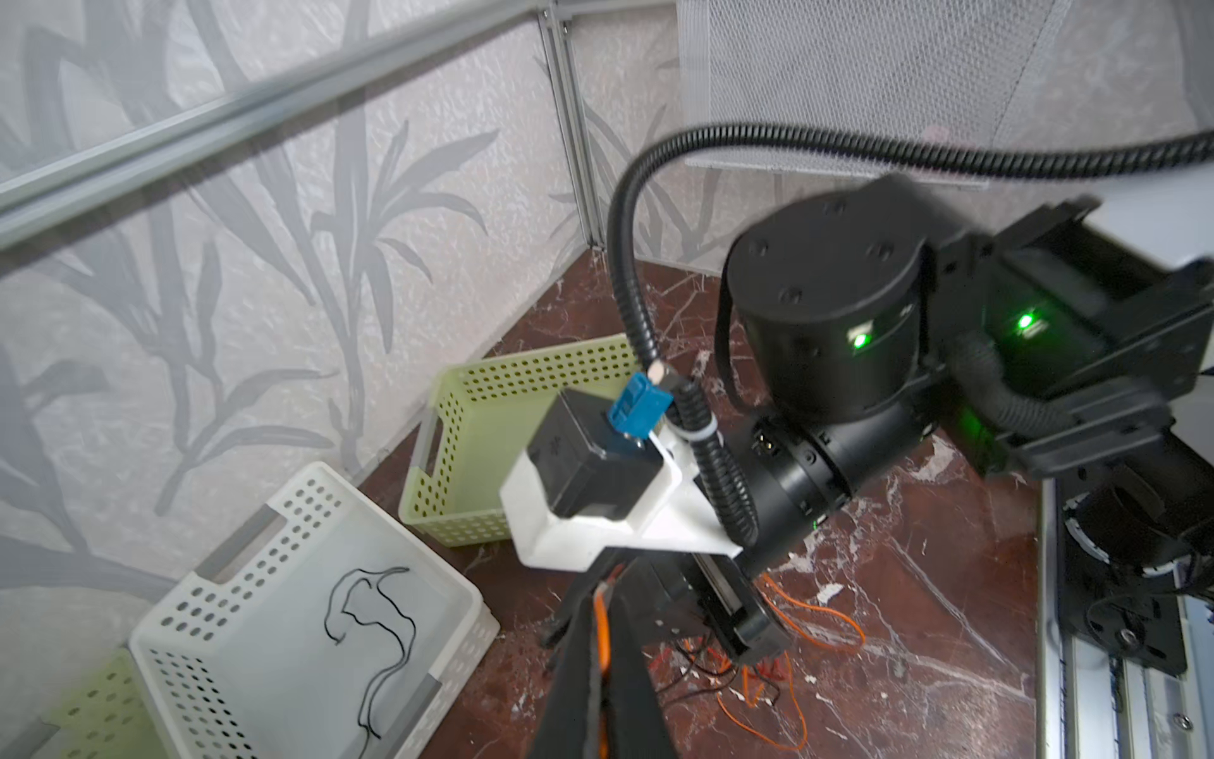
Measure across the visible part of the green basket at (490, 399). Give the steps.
Actual size: about 25.8 cm
Opposite edges: (419, 528), (559, 346)
Size in pixels = sqrt((559 - 419)^2 + (528 - 346)^2) = 230 px
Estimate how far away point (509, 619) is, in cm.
43.5
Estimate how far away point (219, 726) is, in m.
0.379
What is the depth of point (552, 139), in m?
0.763
